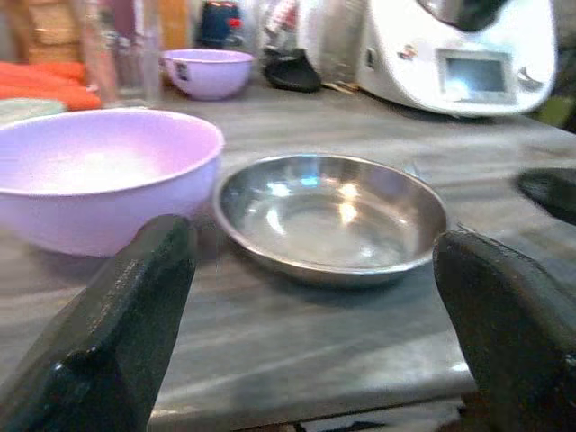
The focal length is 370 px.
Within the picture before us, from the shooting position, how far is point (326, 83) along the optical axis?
69.6 cm

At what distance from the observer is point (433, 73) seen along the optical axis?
1.738 feet

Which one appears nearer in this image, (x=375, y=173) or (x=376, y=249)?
(x=376, y=249)

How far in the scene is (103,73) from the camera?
377mm

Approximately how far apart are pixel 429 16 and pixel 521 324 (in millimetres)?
602

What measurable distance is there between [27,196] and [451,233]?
173mm

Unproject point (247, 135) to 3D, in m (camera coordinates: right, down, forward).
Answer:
(-0.050, -0.097, 0.440)

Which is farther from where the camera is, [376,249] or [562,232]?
[562,232]

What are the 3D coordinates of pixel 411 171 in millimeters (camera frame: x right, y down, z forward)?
(124, -45, 367)

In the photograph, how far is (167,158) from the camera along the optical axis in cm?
26.9

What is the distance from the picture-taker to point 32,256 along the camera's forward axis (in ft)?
0.73

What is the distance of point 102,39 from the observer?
0.36 meters

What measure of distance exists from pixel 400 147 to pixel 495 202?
0.14 meters

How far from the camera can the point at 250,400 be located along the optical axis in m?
0.15

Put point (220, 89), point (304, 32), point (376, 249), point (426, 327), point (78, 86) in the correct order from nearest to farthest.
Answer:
point (426, 327), point (376, 249), point (78, 86), point (220, 89), point (304, 32)

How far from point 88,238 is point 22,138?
0.10 metres

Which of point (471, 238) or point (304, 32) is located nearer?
point (471, 238)

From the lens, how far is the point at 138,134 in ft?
0.89

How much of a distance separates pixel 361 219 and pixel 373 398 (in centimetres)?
13.4

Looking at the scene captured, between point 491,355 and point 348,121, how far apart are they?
1.544ft

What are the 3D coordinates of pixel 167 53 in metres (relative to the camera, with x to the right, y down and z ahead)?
(-0.191, -0.255, 0.571)

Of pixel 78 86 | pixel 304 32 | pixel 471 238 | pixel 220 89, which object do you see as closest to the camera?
pixel 471 238

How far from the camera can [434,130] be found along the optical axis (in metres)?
0.50
